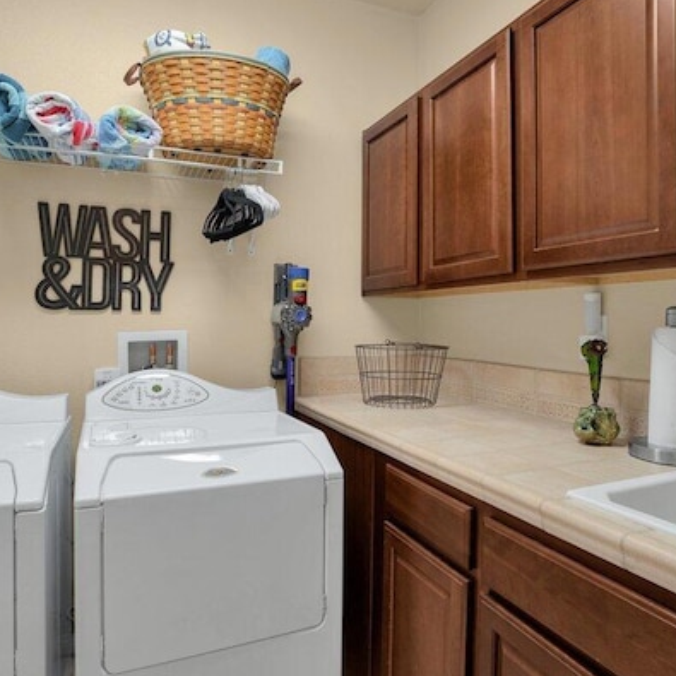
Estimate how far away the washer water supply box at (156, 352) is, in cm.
204.1
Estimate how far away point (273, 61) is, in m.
1.896
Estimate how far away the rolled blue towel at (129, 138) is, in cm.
171.5
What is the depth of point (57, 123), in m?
1.620
